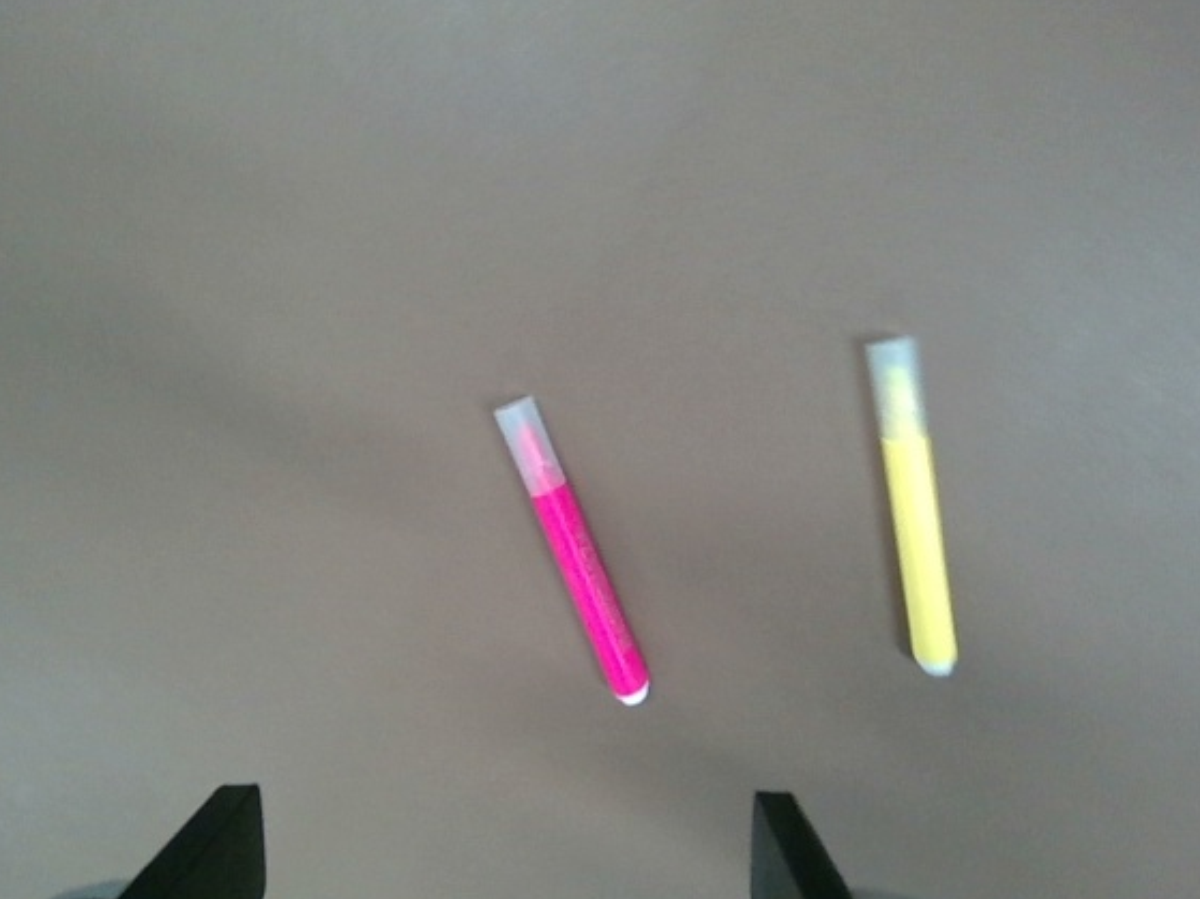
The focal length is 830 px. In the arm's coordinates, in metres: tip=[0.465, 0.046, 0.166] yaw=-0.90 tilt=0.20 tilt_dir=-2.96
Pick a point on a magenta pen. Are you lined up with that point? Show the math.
Magenta pen: pixel (518, 419)
Spot straight below the gripper: (577, 542)
Gap right in the picture ~ -0.023 m
Gap up in the picture ~ 0.047 m
Picture right, in the arm's axes = (cos(yaw), sin(yaw)) = (cos(-0.90), sin(-0.90)) = (0.622, -0.783)
Picture up, in the arm's axes = (-sin(yaw), cos(yaw)) = (0.783, 0.622)
Move = gap right * picture right + gap up * picture up = -0.023 * (0.622, -0.783) + 0.047 * (0.783, 0.622) = (0.022, 0.047) m
Goal = tip + move = (0.465, 0.046) + (0.022, 0.047) = (0.487, 0.093) m
Distance to move = sqrt(0.022**2 + 0.047**2) = 0.052 m
Lined up (within 0.02 m)? 0.052 >= 0.02, so no
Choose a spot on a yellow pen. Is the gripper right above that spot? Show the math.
Yellow pen: pixel (896, 378)
Spot straight below the gripper: (577, 542)
Gap right in the picture ~ 0.113 m
Gap up in the picture ~ 0.064 m
Picture right, in the arm's axes = (cos(yaw), sin(yaw)) = (cos(-0.90), sin(-0.90)) = (0.622, -0.783)
Picture up, in the arm's axes = (-sin(yaw), cos(yaw)) = (0.783, 0.622)
Move = gap right * picture right + gap up * picture up = 0.113 * (0.622, -0.783) + 0.064 * (0.783, 0.622) = (0.120, -0.049) m
Goal = tip + move = (0.465, 0.046) + (0.120, -0.049) = (0.585, -0.003) m
Distance to move = sqrt(0.120**2 + (-0.049)**2) = 0.130 m
Lined up (within 0.02 m)? 0.130 >= 0.02, so no
